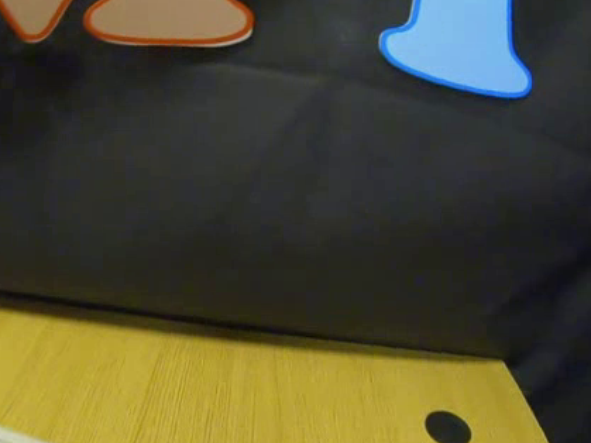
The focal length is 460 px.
| depth reading for the black cloth wall near column 188, row 191 | 0.416 m |
| estimated depth of the spot at column 512, row 360 | 0.552 m |
| the spot at column 57, row 189 z-depth | 0.395 m |
| camera range to the spot at column 43, row 408 | 0.331 m |
| camera range gap the spot at column 295, row 285 over the spot at column 85, row 10 | 0.127 m |
| estimated depth of the spot at column 138, row 404 | 0.367 m |
| camera range to the spot at column 161, row 220 | 0.423 m |
| spatial distance the black cloth wall near column 188, row 191 to the spot at column 57, row 189 | 0.129 m |
